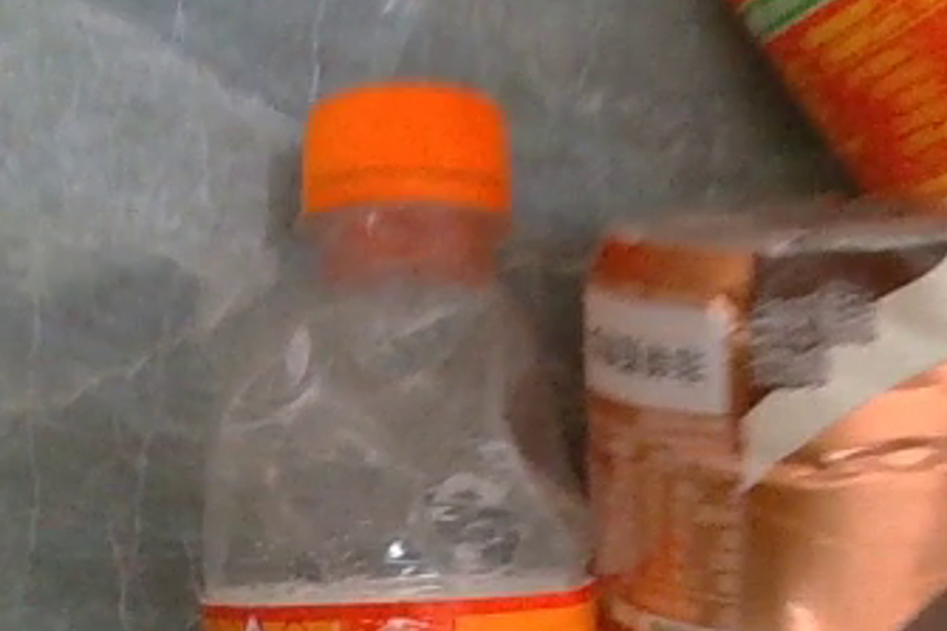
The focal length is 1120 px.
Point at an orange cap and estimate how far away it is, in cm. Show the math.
Position in the image: (402, 140)
Edges: (303, 148), (504, 148)
Size in pixels = 504 − 303 = 201 px
True size ≈ 2.9 cm
Depth = focal length × true size ÷ size in pixels = 1120 × 2.9 ÷ 201 = 16.2 cm
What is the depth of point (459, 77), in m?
0.184
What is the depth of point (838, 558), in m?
0.141
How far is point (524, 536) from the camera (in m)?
0.142
